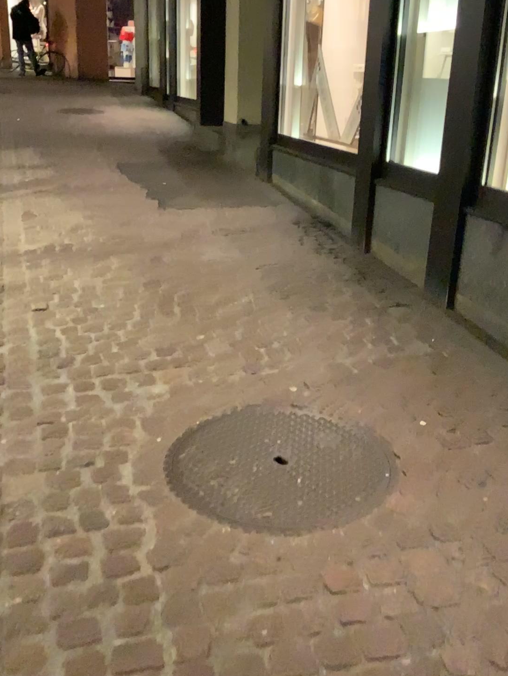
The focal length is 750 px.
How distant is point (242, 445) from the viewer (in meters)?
2.44

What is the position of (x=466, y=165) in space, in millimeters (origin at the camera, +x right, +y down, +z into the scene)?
(987, -801, 3463)

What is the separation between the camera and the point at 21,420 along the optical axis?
8.27ft

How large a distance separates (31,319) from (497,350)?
205 centimetres

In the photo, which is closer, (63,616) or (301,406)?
(63,616)

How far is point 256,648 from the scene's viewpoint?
1638mm

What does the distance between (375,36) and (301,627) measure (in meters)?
3.52

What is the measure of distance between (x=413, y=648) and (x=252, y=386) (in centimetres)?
134

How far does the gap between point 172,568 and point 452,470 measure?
3.11ft

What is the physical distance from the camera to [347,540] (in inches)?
78.6

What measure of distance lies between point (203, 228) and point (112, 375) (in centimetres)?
223

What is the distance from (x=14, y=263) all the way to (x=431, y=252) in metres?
2.24

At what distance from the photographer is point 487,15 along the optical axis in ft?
10.5

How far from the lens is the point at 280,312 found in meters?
3.54

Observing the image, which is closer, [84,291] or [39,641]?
[39,641]

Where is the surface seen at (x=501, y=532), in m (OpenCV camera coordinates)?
(0.68, 0.53, 2.02)

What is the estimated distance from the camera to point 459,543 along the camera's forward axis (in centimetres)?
198

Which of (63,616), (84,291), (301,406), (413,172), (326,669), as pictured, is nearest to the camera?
(326,669)

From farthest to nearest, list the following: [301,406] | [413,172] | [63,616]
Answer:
1. [413,172]
2. [301,406]
3. [63,616]

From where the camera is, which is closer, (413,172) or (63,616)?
(63,616)

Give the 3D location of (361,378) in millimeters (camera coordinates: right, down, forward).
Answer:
(416, 159, 2881)

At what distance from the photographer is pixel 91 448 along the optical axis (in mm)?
2391

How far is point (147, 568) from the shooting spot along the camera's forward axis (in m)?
1.88
